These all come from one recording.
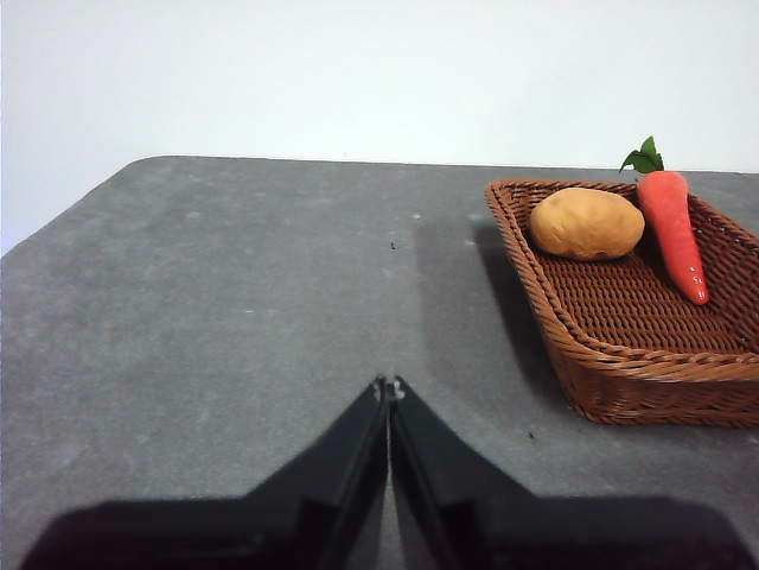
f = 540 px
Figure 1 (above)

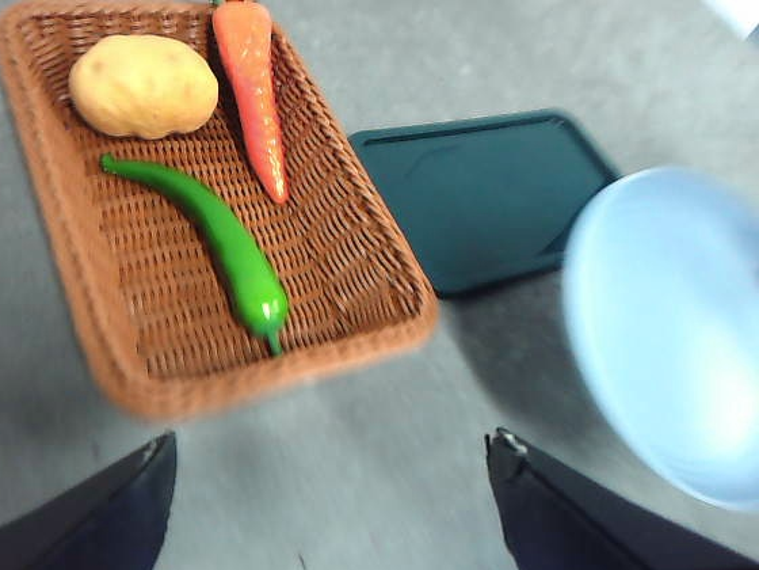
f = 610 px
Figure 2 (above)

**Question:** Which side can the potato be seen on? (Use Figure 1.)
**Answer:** Right.

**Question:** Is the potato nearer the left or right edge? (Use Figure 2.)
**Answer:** Left.

